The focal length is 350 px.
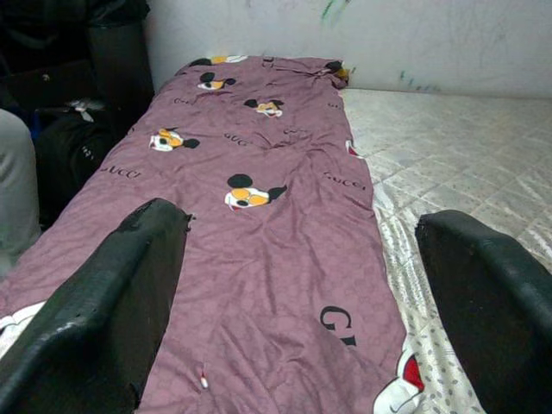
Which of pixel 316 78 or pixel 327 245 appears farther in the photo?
pixel 316 78

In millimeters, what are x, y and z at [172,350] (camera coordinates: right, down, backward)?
(-134, 191, -452)

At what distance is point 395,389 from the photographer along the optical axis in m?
0.418

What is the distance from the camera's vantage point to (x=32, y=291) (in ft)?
1.758

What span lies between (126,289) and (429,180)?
2.902 feet

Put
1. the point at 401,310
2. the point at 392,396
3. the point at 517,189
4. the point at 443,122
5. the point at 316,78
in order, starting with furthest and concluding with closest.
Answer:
the point at 316,78 > the point at 443,122 > the point at 517,189 > the point at 401,310 > the point at 392,396

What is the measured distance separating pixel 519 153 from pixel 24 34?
143.4cm

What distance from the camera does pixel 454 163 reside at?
36.41 inches

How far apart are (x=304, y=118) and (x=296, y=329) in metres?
0.764

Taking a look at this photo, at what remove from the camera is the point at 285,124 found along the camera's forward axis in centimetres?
103.1

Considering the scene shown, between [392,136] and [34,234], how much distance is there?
1079 millimetres

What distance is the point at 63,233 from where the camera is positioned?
65.2 centimetres

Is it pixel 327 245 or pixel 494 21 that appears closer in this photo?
pixel 327 245

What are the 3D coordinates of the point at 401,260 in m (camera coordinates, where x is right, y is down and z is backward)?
(0.223, 0.104, -0.633)

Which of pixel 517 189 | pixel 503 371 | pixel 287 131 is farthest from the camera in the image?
pixel 287 131

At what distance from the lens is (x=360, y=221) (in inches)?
27.07

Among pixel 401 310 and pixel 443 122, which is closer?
pixel 401 310

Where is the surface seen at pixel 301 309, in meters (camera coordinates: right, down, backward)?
(0.035, 0.155, -0.511)

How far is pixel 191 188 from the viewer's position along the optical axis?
77.0 centimetres

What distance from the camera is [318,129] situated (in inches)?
39.60

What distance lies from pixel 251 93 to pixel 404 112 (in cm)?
52.6

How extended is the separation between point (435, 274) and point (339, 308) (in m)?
0.443

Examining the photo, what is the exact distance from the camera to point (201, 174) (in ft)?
2.670
